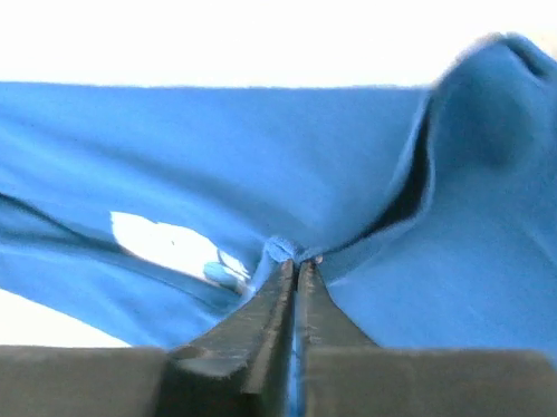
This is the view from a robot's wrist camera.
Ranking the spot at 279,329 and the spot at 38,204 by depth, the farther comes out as the spot at 38,204.
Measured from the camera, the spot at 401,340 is 21.8 cm away.
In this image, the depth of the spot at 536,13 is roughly 15.1 cm.
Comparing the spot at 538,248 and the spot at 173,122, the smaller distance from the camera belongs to the spot at 538,248.
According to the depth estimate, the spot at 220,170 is 24.9 cm from the camera.
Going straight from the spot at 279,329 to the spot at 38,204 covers 31.9 cm.
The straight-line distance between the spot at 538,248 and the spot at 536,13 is 8.9 cm.
